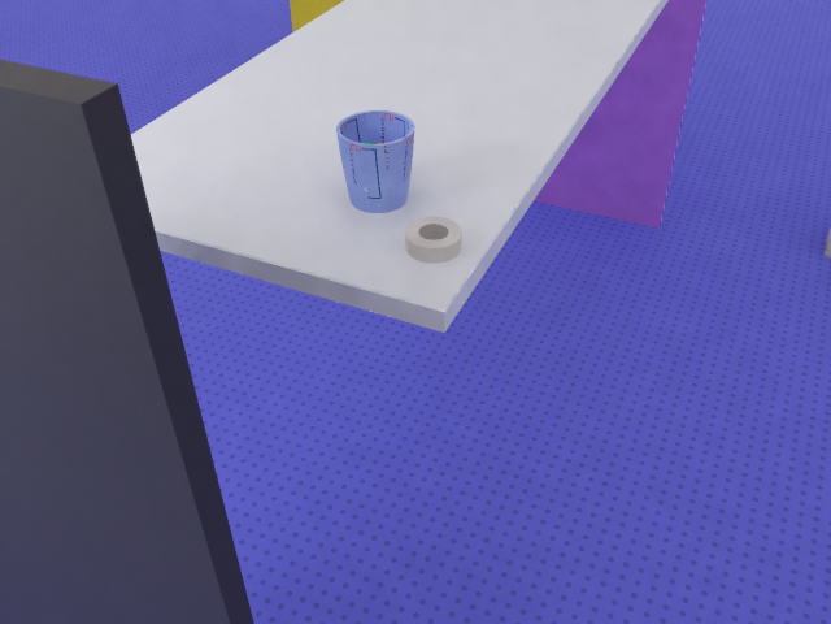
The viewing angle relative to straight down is 51 degrees.
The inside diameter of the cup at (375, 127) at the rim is 3.1 in.
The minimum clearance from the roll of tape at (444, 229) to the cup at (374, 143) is 2.1 in.
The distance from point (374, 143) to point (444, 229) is 6.1 in.
